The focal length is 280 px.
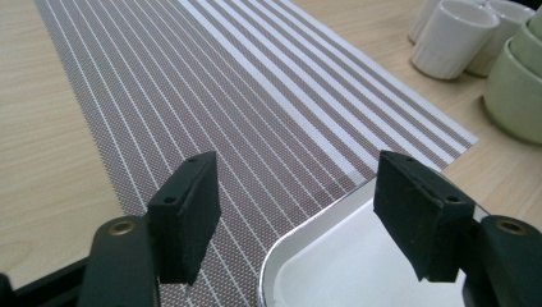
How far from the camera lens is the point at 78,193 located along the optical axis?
0.594ft

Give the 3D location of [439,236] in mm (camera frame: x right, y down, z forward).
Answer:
(42, 21, 69)

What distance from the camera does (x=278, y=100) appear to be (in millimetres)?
265

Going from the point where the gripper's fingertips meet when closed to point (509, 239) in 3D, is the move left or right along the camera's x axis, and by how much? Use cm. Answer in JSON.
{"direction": "right", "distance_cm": 4.2}

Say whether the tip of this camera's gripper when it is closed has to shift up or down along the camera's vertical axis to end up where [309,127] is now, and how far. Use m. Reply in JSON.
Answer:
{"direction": "up", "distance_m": 0.031}

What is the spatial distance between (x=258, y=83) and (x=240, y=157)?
0.095m

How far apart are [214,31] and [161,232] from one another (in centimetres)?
30.9

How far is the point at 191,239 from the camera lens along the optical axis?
73 mm

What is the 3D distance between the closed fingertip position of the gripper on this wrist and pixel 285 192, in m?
0.091

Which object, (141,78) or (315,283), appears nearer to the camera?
(315,283)

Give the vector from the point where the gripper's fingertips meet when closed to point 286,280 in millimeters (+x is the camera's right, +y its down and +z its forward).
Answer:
(-1, 66, 45)

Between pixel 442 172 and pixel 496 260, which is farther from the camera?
pixel 442 172

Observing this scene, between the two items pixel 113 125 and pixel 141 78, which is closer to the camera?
pixel 113 125

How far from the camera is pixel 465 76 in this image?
1.126 ft

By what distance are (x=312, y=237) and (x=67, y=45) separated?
298 mm

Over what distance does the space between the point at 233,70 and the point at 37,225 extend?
0.661ft

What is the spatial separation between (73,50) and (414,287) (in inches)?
13.87

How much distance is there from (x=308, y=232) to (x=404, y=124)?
162 millimetres

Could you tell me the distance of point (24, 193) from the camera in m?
0.176

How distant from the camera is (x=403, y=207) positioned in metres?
0.085

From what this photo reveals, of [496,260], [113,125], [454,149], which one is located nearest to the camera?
[496,260]

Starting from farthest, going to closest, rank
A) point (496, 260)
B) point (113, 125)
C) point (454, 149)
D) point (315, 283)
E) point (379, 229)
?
point (454, 149) → point (113, 125) → point (379, 229) → point (315, 283) → point (496, 260)

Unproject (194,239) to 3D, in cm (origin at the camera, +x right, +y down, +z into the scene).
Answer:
(-2.1, 2.4, 7.6)

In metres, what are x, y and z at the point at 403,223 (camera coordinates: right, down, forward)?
(0.041, 0.022, 0.085)

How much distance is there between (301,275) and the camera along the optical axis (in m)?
0.162

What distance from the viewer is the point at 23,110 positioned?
0.217 meters

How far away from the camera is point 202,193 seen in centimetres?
8.3
